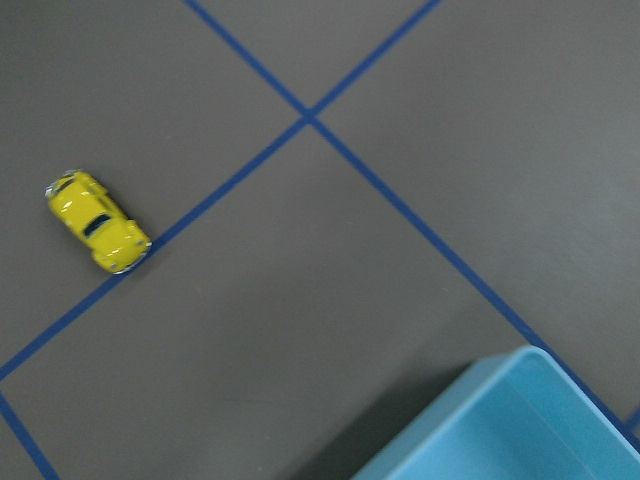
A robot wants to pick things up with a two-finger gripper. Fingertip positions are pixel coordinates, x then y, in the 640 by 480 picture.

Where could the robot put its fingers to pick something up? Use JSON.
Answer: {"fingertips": [[72, 244], [127, 198]]}

